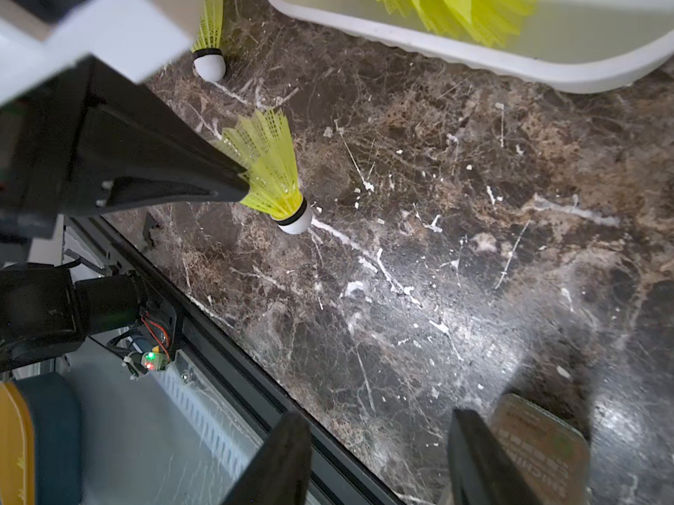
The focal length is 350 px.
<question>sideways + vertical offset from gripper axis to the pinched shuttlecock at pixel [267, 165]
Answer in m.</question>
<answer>Shift 0.068 meters to the left and 0.025 meters up.</answer>
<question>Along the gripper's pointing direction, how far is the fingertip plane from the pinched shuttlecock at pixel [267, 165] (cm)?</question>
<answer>14.0 centimeters.</answer>
